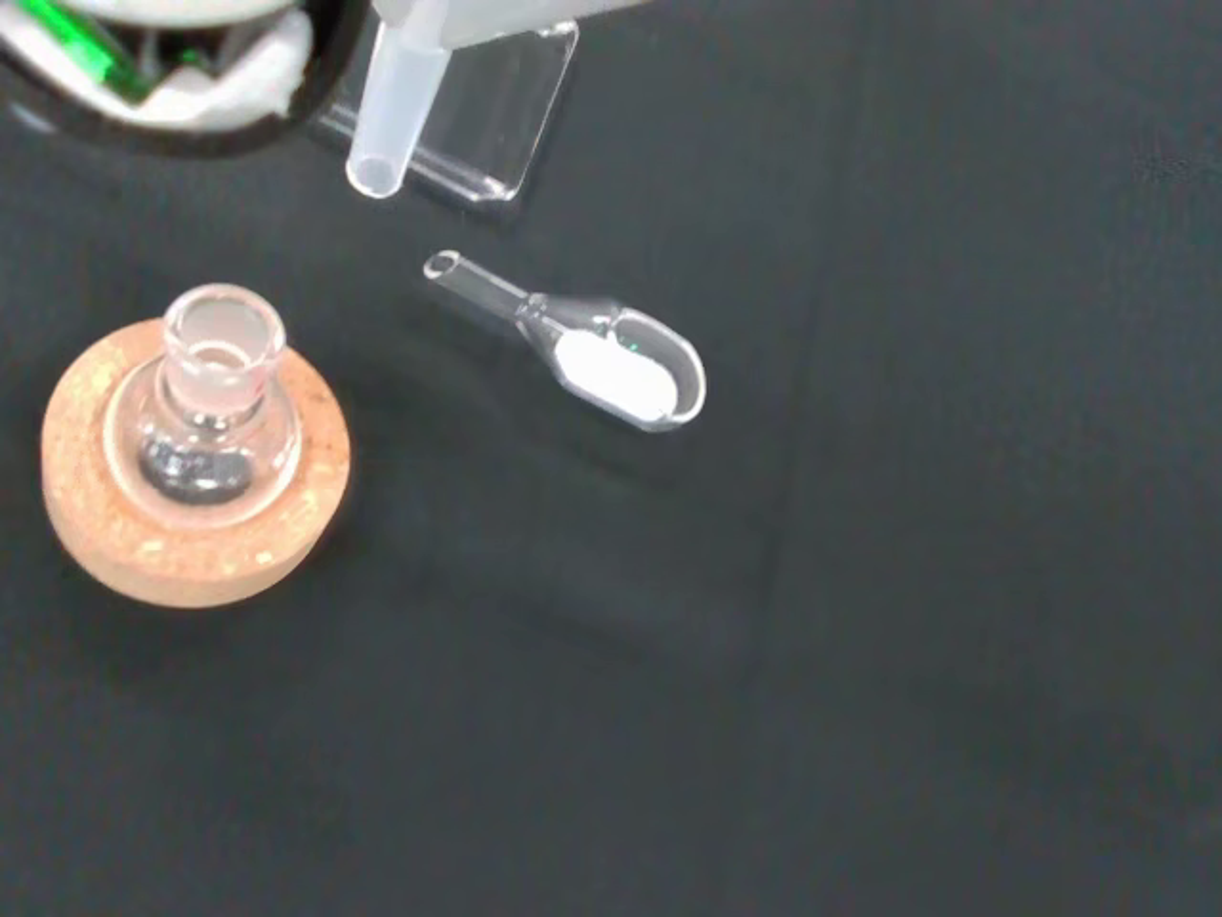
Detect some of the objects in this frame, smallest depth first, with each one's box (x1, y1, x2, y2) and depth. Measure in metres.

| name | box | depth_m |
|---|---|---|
| clear glass flask | [103, 285, 302, 529] | 0.302 |
| cork ring stand | [42, 308, 349, 609] | 0.304 |
| glass weighing funnel | [424, 250, 706, 432] | 0.413 |
| white powder | [554, 331, 678, 422] | 0.414 |
| clear plastic tray | [311, 23, 580, 206] | 0.441 |

